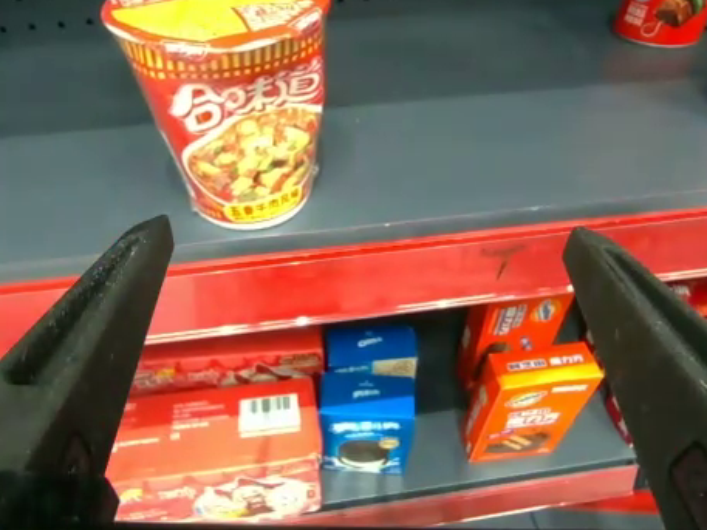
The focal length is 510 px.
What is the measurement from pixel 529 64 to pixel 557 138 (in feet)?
0.348

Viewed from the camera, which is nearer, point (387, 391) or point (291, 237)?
point (291, 237)

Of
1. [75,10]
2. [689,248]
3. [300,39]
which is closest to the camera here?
[300,39]

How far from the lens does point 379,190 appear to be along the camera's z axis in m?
0.310

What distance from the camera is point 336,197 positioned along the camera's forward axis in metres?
0.308

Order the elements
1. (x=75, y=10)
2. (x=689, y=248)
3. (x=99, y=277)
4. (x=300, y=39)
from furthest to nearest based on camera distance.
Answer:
(x=75, y=10) > (x=689, y=248) > (x=300, y=39) > (x=99, y=277)

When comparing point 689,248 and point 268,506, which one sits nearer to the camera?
point 689,248

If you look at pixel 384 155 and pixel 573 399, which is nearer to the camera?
pixel 384 155

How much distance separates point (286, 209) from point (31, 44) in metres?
0.365

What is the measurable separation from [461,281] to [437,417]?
405 mm

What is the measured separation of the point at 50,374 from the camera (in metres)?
0.080

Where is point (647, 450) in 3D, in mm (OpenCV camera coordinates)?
(55, 35, 96)

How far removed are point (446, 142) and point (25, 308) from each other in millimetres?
275

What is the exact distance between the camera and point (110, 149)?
0.352m

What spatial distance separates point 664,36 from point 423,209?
305 mm

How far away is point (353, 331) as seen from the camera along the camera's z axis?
58.2cm

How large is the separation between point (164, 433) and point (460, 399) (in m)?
0.375

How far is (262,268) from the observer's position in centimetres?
28.3

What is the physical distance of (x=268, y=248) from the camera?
0.962 feet

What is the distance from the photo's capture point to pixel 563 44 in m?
0.443

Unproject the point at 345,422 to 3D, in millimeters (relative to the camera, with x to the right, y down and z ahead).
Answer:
(-8, 171, 546)

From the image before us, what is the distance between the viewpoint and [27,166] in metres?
0.338

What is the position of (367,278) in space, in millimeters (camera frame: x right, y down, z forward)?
(8, 8, 298)
